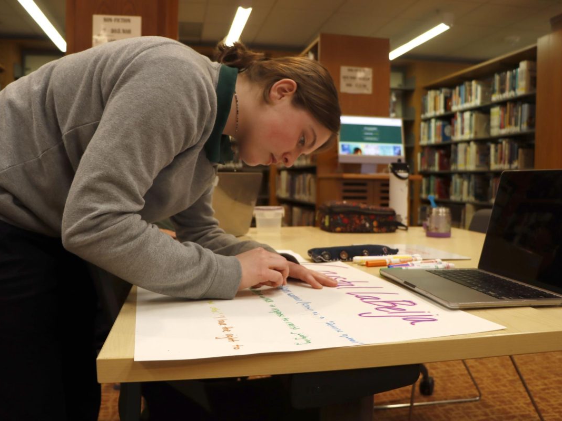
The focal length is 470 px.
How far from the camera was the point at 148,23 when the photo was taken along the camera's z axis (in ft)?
6.37

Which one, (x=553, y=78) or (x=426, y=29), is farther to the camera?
(x=426, y=29)

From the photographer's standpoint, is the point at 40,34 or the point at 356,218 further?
the point at 40,34

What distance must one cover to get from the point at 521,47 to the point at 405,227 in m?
5.96

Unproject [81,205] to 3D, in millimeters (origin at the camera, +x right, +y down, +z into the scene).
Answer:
(-266, -7, 623)

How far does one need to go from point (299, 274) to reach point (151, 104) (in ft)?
1.36

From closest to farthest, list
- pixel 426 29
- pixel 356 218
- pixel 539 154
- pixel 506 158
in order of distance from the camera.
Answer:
pixel 356 218 < pixel 539 154 < pixel 506 158 < pixel 426 29

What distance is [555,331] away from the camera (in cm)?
60

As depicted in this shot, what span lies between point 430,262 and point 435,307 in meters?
0.37

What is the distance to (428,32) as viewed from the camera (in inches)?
232

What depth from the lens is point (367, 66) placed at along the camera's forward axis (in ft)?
11.3

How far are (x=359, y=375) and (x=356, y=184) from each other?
2471mm

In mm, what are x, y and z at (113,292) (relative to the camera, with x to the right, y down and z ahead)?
(-288, 142, 802)

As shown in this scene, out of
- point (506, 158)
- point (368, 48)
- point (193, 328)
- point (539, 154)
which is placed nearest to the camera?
point (193, 328)

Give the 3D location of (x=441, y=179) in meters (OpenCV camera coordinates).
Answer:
(2.12, -0.42, 6.27)

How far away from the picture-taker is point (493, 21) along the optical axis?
18.8ft

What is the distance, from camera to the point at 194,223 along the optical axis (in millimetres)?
1109

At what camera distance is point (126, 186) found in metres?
0.64

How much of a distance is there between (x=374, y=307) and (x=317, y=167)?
2534 millimetres

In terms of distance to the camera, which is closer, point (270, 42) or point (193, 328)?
point (193, 328)

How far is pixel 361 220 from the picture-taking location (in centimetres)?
183

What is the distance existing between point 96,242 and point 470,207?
544 cm

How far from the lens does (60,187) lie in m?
0.79
